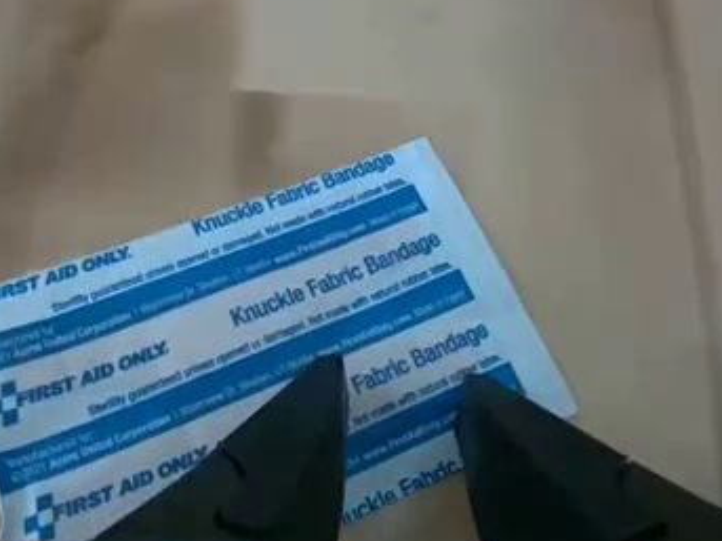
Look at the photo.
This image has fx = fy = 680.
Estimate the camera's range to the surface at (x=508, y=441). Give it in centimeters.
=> About 8.5cm
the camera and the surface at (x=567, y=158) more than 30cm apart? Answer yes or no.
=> No
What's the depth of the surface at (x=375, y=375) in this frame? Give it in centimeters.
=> About 10.6cm
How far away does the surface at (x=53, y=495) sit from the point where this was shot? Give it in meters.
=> About 0.095m
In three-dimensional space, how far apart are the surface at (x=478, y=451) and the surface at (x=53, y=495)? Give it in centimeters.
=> About 6.1cm
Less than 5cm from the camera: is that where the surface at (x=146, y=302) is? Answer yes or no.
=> No
